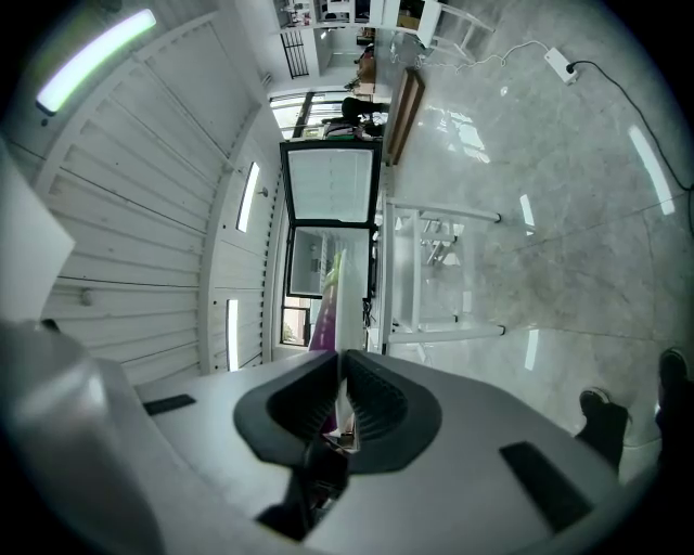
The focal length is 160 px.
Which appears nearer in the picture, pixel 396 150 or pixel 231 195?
pixel 231 195

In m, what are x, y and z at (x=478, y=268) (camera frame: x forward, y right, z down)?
(1.007, 0.968, -0.039)

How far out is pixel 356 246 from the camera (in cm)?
109.9

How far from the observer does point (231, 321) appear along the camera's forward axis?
79.11 inches

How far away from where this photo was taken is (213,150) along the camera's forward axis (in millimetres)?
1603

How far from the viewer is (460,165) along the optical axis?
1155 millimetres

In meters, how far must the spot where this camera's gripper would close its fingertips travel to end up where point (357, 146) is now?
0.773

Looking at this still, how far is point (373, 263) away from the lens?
0.894 m

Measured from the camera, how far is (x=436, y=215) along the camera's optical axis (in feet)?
5.160

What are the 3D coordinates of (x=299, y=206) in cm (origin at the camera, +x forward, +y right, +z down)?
(80.3, -24.2, -35.1)

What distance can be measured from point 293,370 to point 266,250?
13.575 ft

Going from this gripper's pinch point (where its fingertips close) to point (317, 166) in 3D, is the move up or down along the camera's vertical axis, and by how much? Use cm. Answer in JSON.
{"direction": "up", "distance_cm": 54.8}

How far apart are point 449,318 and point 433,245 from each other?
776 millimetres

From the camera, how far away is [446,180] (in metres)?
1.398

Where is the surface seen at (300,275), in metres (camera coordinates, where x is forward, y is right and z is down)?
(0.986, -0.279, 0.014)

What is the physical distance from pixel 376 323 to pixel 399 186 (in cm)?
293.8

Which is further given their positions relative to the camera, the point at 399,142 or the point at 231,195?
the point at 399,142

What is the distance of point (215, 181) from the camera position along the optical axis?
183.2 centimetres

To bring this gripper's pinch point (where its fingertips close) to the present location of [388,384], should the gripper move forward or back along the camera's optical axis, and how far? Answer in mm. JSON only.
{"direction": "back", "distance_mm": 38}

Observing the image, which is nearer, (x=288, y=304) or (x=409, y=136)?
(x=409, y=136)

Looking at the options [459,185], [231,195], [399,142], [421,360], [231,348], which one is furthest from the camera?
[399,142]

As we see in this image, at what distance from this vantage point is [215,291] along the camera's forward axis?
209.9 cm

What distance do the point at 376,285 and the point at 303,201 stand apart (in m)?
0.586

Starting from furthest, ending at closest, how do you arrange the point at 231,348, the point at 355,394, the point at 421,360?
the point at 231,348, the point at 421,360, the point at 355,394

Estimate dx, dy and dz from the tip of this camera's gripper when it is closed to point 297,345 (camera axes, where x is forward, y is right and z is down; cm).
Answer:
(361.8, -117.7, 169.5)

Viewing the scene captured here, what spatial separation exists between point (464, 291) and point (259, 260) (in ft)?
12.160

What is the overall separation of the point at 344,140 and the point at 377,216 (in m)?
0.413
